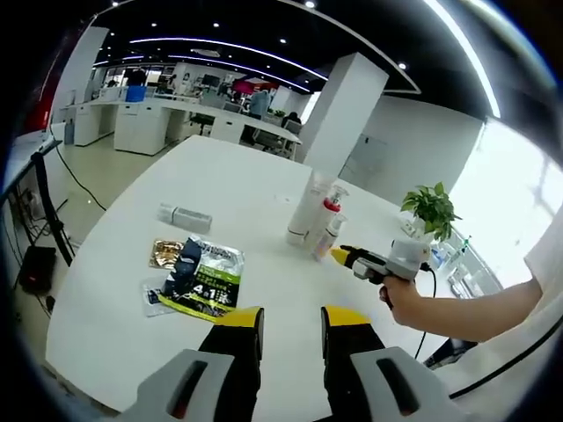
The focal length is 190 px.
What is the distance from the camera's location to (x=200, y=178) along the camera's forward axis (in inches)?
20.22

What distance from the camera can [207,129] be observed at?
116.79 inches

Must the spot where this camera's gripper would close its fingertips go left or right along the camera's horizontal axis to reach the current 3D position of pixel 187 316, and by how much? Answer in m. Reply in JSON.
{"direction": "left", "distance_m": 0.139}

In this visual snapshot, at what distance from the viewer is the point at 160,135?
195.7cm

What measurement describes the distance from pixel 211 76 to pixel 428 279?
623.6cm

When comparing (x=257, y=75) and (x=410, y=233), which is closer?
(x=410, y=233)

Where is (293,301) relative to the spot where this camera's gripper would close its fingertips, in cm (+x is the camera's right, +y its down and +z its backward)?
(0.9, 8.7, -18.2)

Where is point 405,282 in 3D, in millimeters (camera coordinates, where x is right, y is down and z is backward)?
(207, 107, -273)

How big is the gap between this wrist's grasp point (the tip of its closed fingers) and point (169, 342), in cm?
18.6

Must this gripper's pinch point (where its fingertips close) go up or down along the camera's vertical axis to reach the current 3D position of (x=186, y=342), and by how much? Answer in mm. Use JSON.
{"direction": "down", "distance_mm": 104}

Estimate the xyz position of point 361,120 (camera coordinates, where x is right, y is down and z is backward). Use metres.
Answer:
(1.119, -1.611, -2.444)

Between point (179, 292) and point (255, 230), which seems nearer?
point (179, 292)

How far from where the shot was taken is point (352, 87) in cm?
211.0

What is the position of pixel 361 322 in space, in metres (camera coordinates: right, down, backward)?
(0.036, 0.050, -0.080)

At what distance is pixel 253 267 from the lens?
335 mm

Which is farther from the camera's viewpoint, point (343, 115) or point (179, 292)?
point (343, 115)

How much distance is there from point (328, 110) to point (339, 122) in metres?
0.27

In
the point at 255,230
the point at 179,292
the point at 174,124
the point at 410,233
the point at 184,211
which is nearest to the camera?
the point at 179,292

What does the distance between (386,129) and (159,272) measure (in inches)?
144.92

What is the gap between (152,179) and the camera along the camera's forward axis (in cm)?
40.7

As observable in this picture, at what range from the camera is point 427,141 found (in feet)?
6.64

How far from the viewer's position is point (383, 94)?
284.9 cm

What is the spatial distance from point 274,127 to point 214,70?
400.8 centimetres

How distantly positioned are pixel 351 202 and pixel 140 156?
269.2 centimetres

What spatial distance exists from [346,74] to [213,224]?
2.88m

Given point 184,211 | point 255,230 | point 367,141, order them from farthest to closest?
1. point 367,141
2. point 255,230
3. point 184,211

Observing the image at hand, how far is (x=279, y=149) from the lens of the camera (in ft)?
11.03
